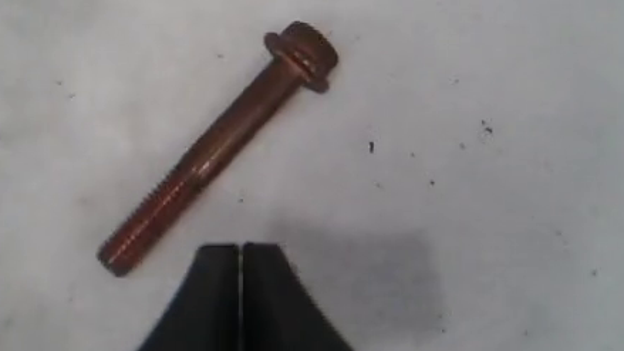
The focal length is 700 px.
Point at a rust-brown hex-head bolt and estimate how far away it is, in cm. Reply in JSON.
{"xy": [306, 58], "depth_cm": 18.2}
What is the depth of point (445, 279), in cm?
17.6
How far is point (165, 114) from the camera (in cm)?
18.1
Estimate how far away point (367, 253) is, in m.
0.176
